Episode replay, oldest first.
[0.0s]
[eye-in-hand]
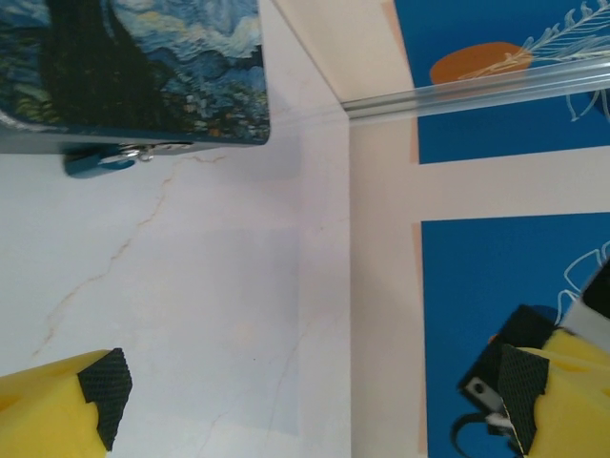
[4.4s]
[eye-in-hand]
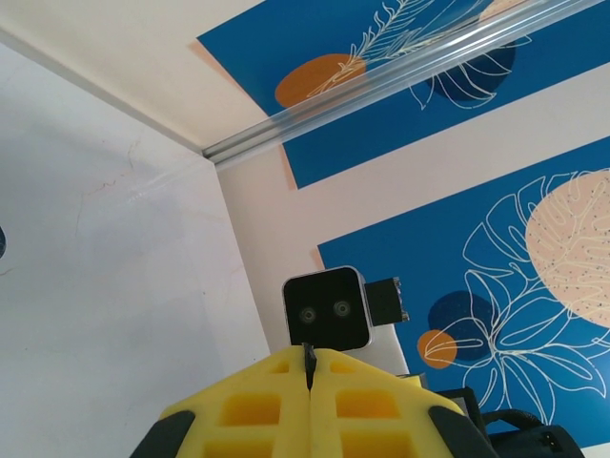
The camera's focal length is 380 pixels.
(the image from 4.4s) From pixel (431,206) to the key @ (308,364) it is 60 cm.
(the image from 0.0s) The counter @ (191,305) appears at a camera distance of 28 cm.
